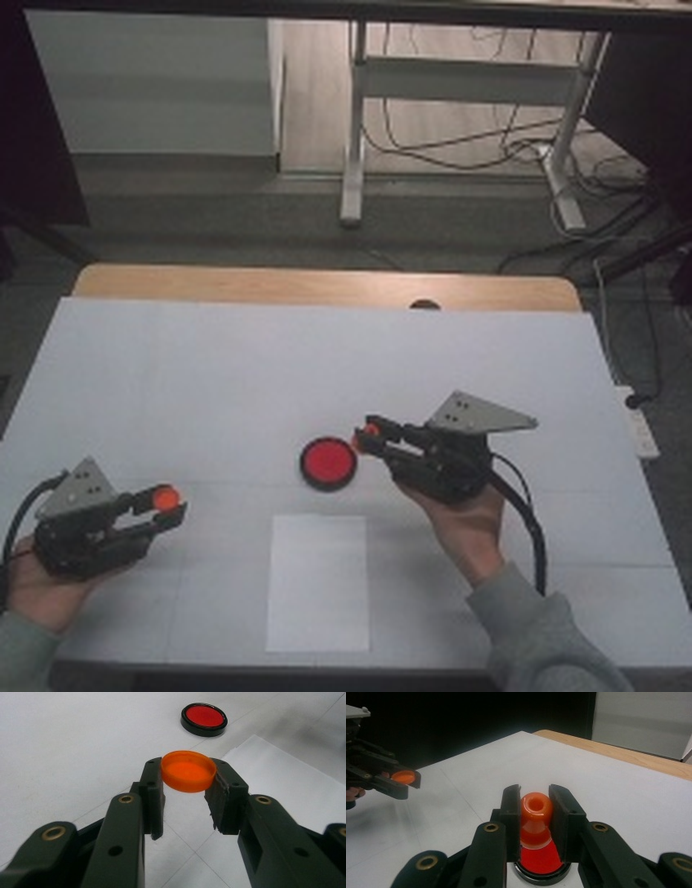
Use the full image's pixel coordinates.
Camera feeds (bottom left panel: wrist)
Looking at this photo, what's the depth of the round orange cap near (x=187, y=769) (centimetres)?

11.1cm

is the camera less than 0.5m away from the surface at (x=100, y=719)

Yes

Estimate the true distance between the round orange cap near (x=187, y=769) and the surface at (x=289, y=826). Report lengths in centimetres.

6.2cm

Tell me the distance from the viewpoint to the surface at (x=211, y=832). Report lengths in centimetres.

16.3cm

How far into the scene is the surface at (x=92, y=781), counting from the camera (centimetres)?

18.2cm

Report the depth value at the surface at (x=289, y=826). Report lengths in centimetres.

6.4cm

